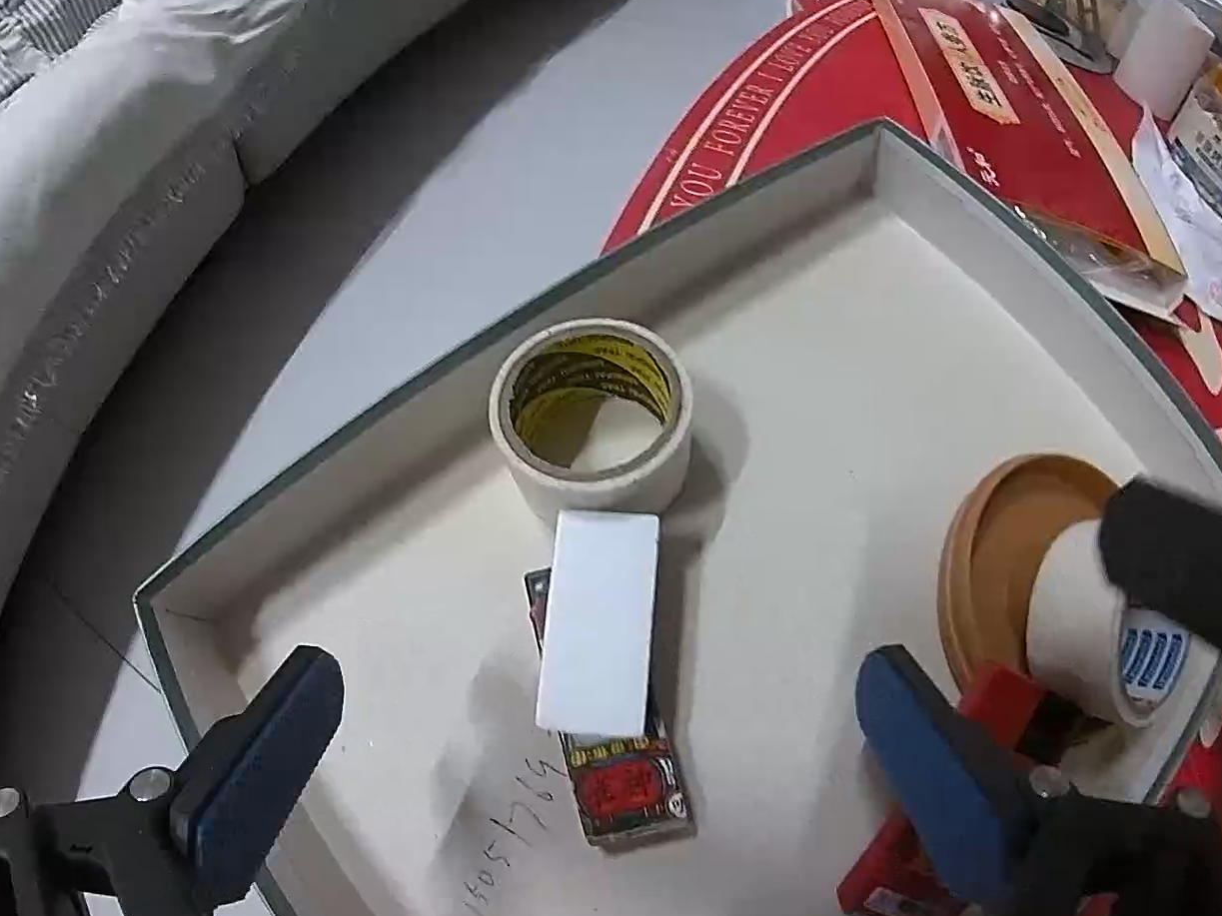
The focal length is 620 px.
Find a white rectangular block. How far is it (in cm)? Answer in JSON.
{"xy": [605, 554], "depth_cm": 13.5}
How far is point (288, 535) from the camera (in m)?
0.153
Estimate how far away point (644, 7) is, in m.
1.067
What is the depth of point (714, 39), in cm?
100.7
